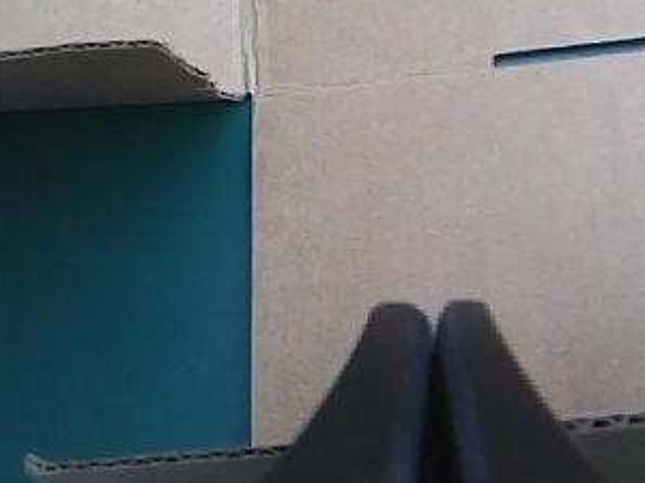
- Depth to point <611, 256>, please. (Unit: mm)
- 234 millimetres
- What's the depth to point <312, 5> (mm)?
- 257 millimetres
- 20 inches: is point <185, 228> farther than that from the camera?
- no
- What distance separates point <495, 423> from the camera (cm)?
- 9.3 centimetres
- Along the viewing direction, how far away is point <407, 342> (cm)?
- 10.8 centimetres
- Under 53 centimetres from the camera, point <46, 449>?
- yes
